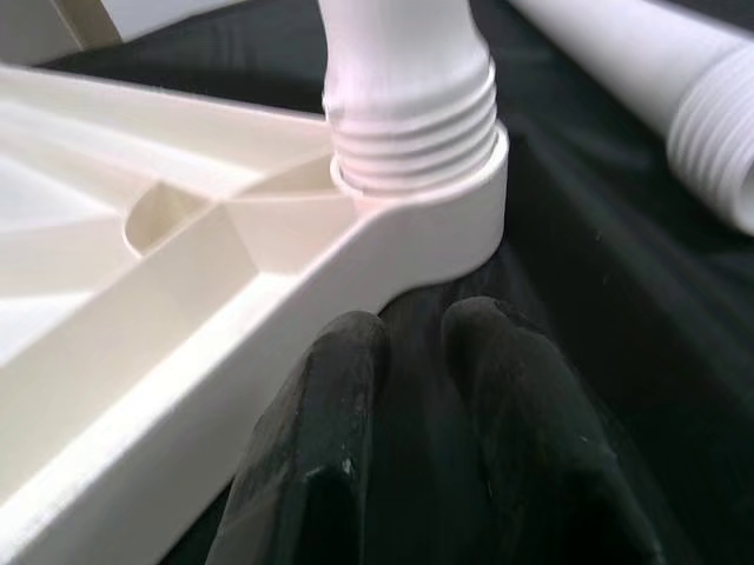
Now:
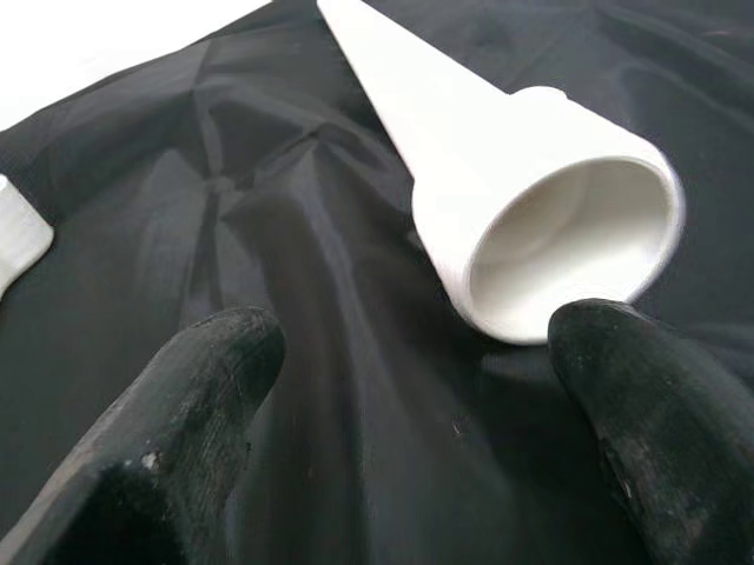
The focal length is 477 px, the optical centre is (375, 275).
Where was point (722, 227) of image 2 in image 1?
out of view
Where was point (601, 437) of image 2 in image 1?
on the gripper
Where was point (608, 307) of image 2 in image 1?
on the gripper
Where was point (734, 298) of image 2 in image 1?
out of view
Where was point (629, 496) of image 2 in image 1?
on the gripper
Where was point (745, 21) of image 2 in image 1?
out of view
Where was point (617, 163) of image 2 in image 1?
out of view
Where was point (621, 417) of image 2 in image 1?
on the gripper
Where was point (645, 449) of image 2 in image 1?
on the gripper
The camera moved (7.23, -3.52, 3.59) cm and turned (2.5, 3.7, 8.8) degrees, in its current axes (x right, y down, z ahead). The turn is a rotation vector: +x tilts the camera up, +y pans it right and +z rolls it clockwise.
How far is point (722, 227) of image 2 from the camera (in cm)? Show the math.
In image 1: out of view, so can't triangulate
Depth ≈ 12.3 cm
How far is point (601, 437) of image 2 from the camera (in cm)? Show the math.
In image 1: it moves with the camera, so can't triangulate
Depth ≈ 8.2 cm
